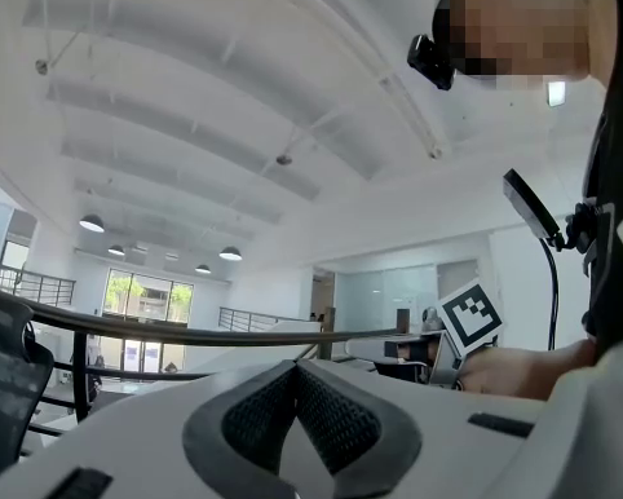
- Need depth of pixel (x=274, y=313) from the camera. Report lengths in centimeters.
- 514 cm from the camera.
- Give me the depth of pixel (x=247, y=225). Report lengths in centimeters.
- About 596 cm from the camera.
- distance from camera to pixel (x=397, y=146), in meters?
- Maybe 2.88 m.
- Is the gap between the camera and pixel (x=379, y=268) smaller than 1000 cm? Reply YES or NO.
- YES.
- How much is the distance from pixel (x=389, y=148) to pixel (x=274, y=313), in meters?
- About 4.67 m apart.
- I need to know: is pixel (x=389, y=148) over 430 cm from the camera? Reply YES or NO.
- NO.
